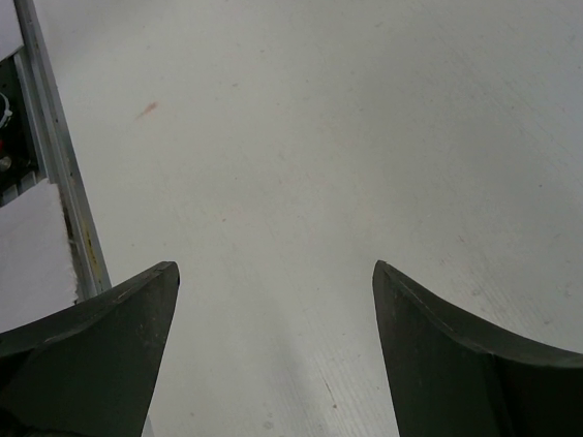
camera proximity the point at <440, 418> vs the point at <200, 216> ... The point at <440, 418>
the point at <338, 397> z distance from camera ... 30 cm
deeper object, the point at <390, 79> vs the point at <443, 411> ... The point at <390, 79>
